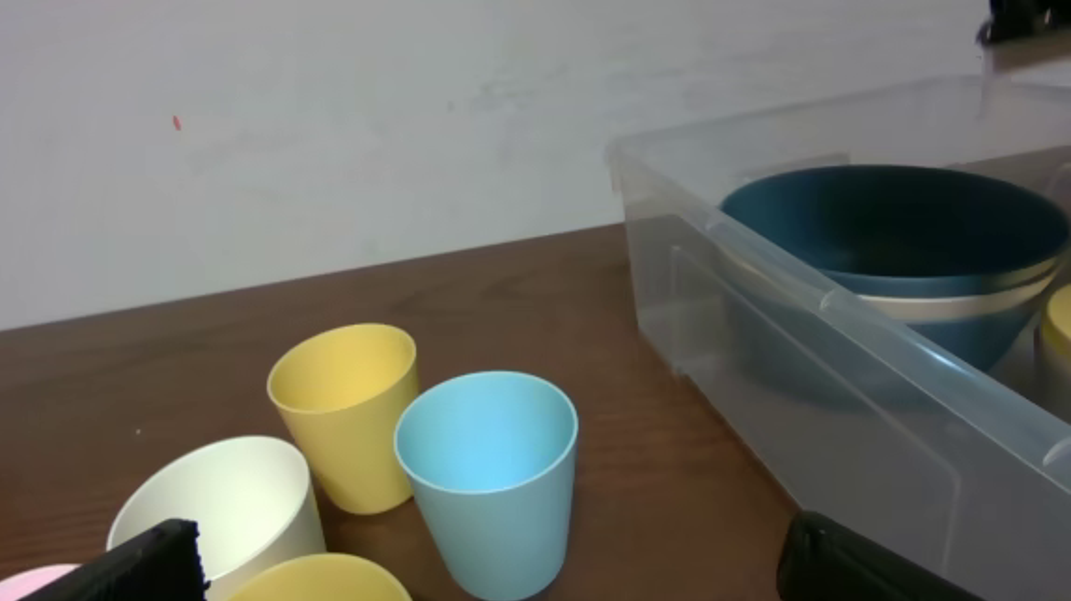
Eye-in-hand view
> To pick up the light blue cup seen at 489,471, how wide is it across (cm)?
6.6 centimetres
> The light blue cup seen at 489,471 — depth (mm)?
303 millimetres
